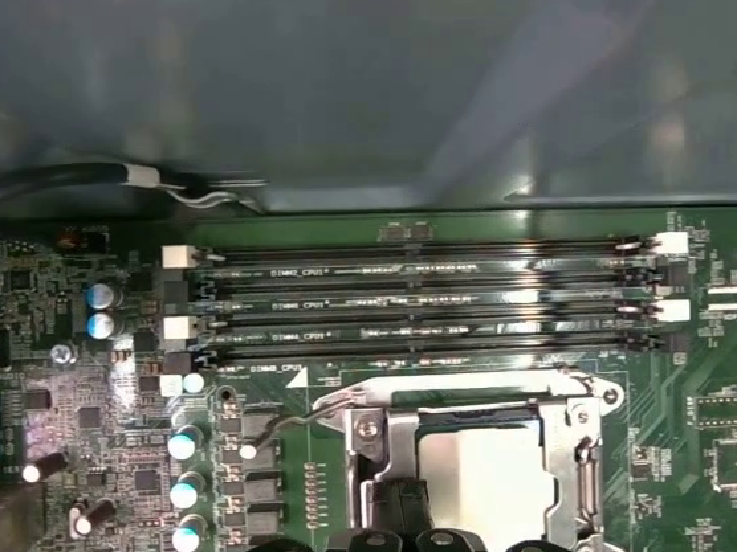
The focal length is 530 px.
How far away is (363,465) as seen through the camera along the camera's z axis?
166 mm

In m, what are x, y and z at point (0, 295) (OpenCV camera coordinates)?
(-0.116, 0.006, 0.163)

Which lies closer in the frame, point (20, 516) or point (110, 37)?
point (110, 37)

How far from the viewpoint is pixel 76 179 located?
11.1cm

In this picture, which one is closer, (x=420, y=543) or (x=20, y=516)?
(x=420, y=543)

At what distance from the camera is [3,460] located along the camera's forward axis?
0.16 m

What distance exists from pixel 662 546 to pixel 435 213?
0.14 meters

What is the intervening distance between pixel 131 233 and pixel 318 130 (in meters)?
0.10

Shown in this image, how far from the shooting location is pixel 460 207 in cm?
17.1

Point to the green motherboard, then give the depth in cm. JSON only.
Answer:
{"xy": [728, 425], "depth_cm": 17.8}

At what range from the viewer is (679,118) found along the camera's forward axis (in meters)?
0.09

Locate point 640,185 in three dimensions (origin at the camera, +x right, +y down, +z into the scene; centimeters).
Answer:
(7.8, -2.6, 15.1)

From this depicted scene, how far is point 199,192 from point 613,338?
13.7 cm

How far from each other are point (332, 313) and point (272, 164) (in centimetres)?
6.0

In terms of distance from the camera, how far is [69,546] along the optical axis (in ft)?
0.53

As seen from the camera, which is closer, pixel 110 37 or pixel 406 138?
pixel 110 37

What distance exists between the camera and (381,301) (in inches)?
6.67

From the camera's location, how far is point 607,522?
174 mm

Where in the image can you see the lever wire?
(292, 420)
